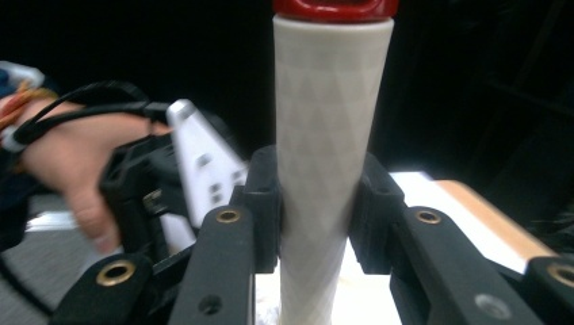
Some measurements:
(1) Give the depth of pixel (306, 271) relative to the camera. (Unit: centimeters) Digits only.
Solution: 9.6
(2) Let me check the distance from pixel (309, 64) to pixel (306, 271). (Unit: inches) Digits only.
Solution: 2.6
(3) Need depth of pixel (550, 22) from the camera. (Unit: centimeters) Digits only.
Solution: 102.0
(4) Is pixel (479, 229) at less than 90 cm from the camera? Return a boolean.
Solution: true
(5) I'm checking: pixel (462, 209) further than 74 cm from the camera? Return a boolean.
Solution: false
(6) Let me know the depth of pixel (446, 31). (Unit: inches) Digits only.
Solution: 44.8
